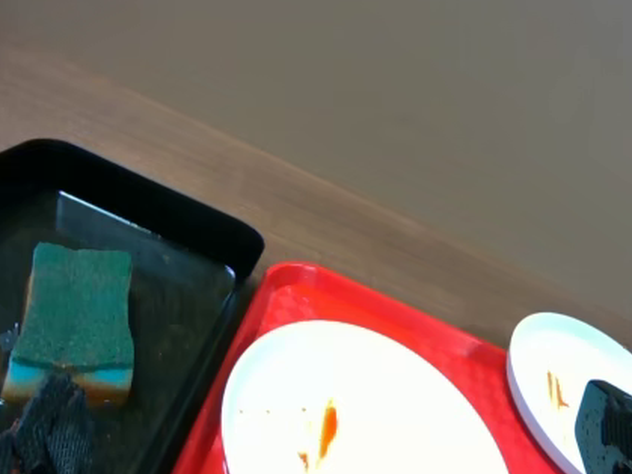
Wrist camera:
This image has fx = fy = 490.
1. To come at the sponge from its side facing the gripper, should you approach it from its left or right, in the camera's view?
Right.
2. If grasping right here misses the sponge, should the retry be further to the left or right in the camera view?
Left.
